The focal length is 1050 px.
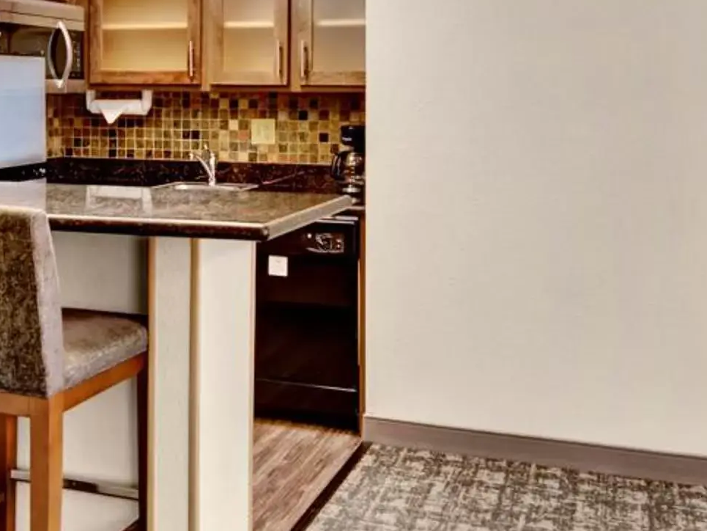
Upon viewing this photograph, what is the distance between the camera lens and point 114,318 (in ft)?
7.56

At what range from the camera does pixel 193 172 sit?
15.5 feet

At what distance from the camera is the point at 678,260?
3.48 metres

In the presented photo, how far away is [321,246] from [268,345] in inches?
19.5

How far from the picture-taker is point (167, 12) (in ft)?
14.6

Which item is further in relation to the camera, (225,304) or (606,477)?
(606,477)

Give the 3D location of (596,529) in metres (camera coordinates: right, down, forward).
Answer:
(0.69, 0.74, 3.16)

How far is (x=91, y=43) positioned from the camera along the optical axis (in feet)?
15.0

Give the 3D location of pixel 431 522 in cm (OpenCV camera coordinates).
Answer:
(22, 74, 319)

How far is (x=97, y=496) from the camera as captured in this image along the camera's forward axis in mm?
2459

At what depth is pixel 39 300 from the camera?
1913 millimetres

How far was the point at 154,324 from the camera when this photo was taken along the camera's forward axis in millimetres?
2290

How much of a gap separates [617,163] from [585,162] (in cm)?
11

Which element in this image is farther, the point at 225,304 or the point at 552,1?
the point at 552,1

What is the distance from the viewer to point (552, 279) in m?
3.62

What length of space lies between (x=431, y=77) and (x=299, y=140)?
1.13 meters

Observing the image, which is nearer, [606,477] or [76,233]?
[76,233]

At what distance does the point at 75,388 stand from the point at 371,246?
1889 mm

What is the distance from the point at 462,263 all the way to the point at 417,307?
9.1 inches

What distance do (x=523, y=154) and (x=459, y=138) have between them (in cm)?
23

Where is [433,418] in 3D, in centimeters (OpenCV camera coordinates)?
(27, 53, 381)
